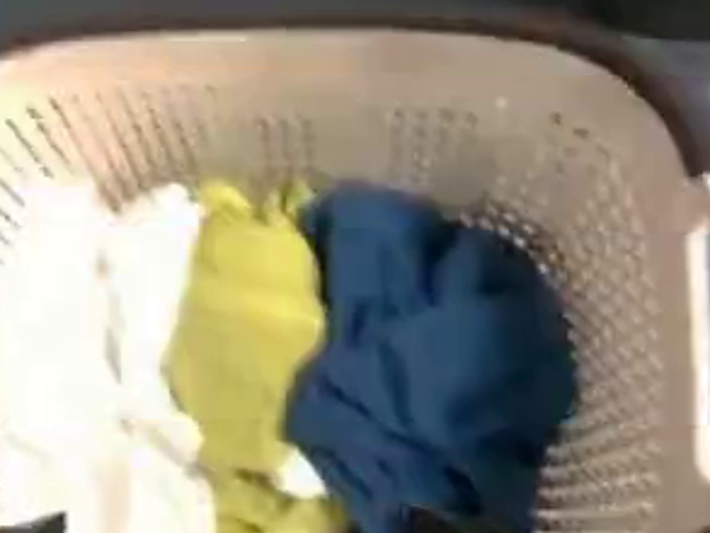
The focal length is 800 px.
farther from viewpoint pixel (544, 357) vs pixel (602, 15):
pixel (602, 15)
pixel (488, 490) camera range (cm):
40.9
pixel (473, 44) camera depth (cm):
37.9
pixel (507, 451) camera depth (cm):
41.9
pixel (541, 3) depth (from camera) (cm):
52.6
